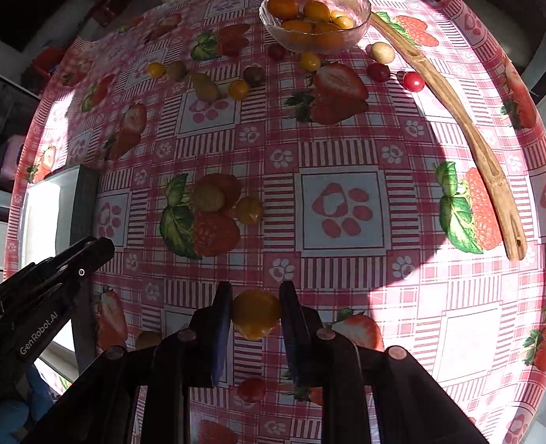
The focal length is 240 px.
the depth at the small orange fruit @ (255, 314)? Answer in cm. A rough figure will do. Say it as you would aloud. eleven centimetres
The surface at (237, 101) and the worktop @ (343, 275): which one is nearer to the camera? the worktop @ (343, 275)
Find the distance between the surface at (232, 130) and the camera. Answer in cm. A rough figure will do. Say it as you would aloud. twenty-two centimetres
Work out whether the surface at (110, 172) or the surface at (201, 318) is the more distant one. the surface at (110, 172)
